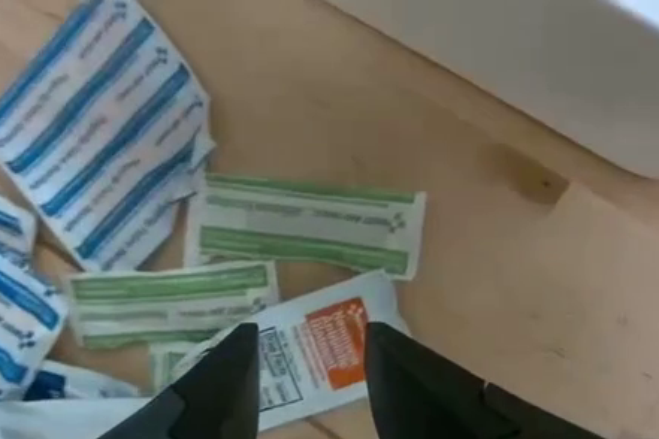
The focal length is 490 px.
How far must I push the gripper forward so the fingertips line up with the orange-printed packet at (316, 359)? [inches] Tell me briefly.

0.7 inches forward.

